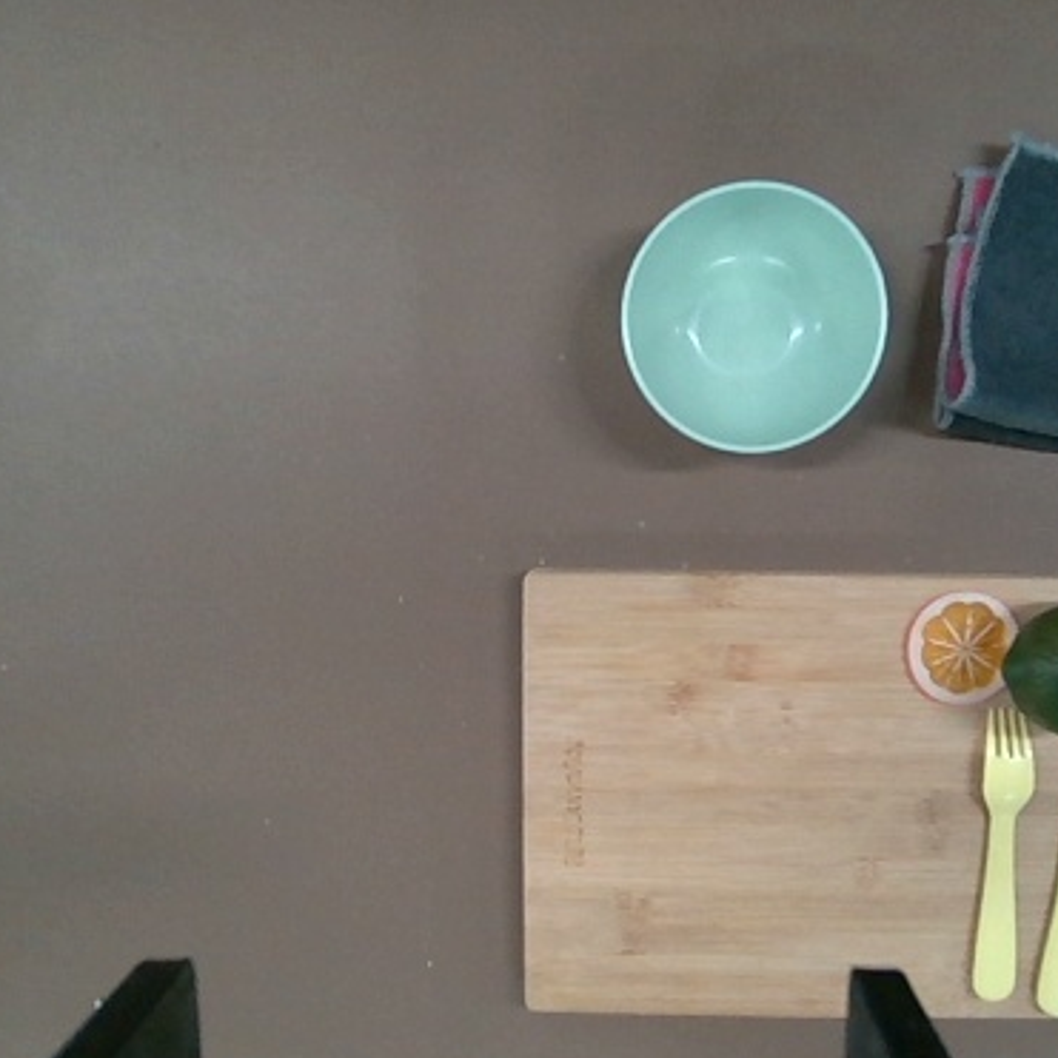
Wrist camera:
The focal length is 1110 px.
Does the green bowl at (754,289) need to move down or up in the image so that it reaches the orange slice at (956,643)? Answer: down
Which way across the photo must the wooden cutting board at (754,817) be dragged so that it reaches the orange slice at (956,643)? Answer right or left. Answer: right
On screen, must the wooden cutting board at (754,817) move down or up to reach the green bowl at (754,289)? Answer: up
